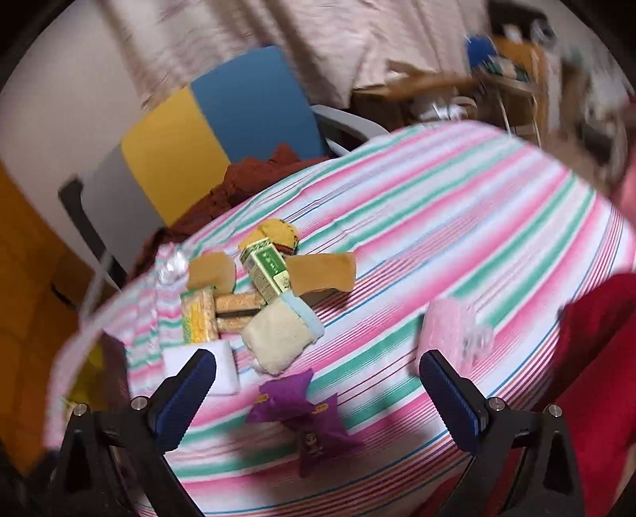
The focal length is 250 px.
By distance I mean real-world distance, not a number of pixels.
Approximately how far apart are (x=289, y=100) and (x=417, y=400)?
987mm

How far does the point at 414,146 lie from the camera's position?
15.44 inches

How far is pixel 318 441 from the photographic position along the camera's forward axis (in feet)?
0.497

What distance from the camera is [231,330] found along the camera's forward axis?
27.9 cm

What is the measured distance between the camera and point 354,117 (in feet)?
2.019

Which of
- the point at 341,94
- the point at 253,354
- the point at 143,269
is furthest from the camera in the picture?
the point at 341,94

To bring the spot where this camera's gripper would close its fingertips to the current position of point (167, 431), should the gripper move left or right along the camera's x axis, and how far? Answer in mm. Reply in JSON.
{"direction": "left", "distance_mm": 51}

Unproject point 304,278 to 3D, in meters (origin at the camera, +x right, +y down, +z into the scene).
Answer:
(-0.011, 0.000, 0.225)

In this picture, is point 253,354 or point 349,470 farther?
point 253,354

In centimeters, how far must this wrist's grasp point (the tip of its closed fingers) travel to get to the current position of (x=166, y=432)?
8.9

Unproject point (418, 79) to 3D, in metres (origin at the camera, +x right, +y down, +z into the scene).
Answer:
(0.414, -0.807, 0.680)

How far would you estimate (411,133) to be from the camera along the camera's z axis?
42.7 cm

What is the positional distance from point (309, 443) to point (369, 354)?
0.098m

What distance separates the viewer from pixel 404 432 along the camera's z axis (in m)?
0.160

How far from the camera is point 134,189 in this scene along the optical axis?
2.527 feet

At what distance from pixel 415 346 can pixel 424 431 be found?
7.8 cm

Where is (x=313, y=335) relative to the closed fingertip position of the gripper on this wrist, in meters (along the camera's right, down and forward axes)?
(-0.004, 0.017, 0.100)

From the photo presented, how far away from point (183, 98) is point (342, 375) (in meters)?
1.044

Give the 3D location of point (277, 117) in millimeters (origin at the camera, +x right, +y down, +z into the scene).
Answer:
(-148, -610, 776)

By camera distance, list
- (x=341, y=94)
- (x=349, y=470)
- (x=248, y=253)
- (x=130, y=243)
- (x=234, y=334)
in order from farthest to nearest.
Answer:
(x=130, y=243)
(x=341, y=94)
(x=234, y=334)
(x=248, y=253)
(x=349, y=470)

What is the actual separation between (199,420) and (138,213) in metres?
0.989

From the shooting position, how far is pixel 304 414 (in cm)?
17.8

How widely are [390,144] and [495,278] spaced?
1.119ft

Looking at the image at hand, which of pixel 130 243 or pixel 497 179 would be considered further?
pixel 130 243

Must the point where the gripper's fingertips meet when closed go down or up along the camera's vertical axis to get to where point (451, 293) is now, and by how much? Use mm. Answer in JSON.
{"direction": "up", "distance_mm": 22}

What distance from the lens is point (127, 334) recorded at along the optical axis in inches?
14.75

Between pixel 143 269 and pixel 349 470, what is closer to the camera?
pixel 349 470
